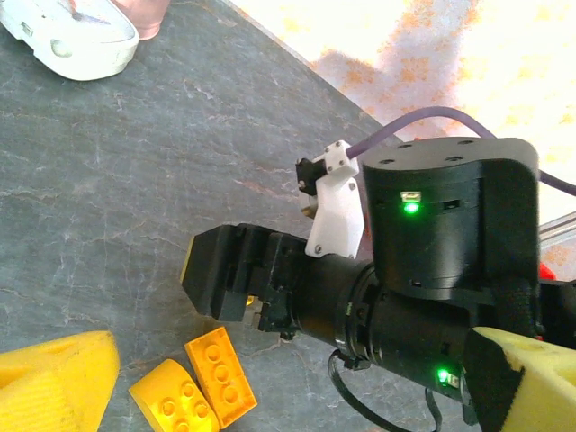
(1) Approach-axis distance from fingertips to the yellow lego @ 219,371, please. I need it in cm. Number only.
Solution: 11.7
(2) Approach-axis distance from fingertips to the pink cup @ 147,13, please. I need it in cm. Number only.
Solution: 35.1
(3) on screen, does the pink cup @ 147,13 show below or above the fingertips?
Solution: above
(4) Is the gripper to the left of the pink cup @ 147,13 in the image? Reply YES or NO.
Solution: NO
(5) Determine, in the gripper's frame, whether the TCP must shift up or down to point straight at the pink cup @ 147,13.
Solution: up
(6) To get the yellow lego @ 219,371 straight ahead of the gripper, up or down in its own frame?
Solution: down
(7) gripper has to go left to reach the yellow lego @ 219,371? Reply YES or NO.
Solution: YES
